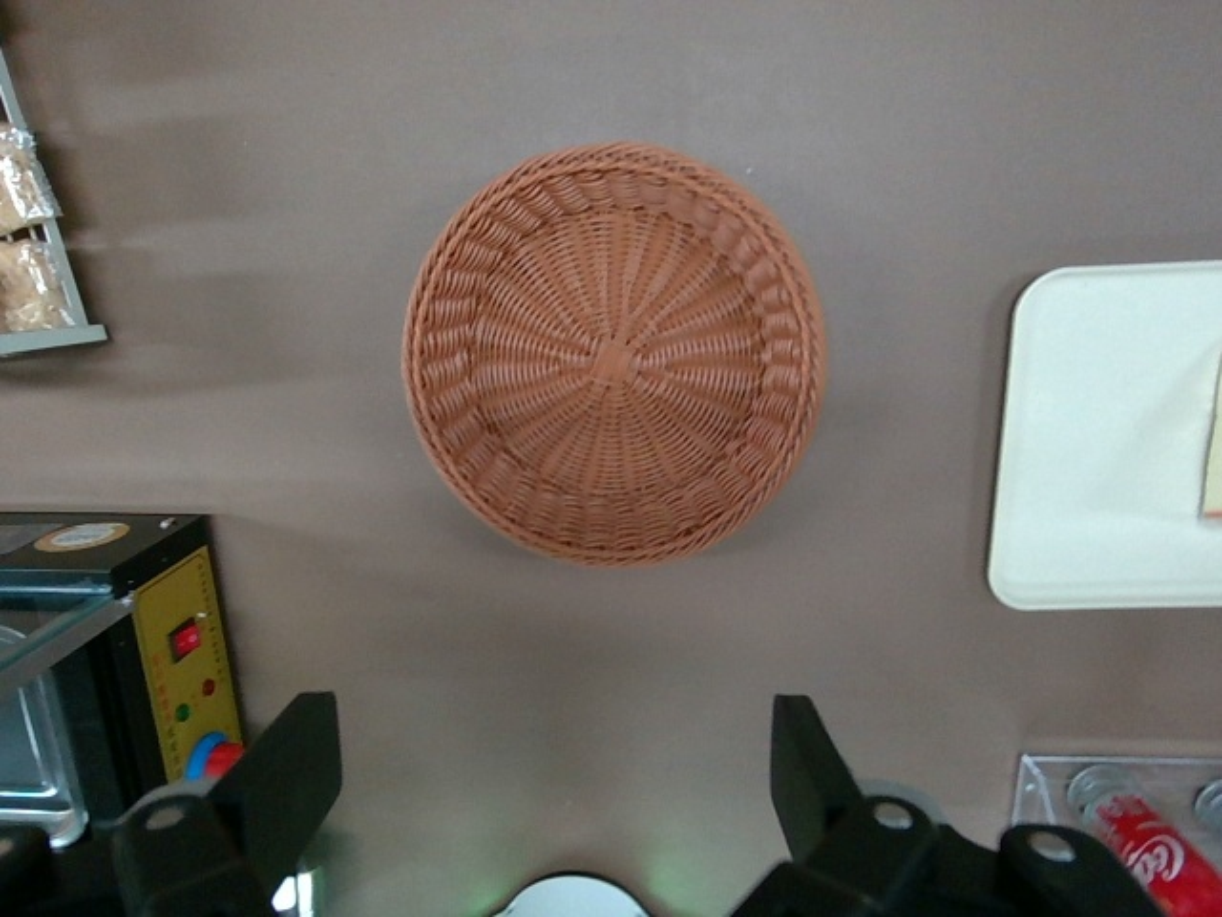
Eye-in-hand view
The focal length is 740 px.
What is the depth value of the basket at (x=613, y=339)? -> 54.7 centimetres.
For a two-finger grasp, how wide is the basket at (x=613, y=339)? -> 28.9 centimetres.
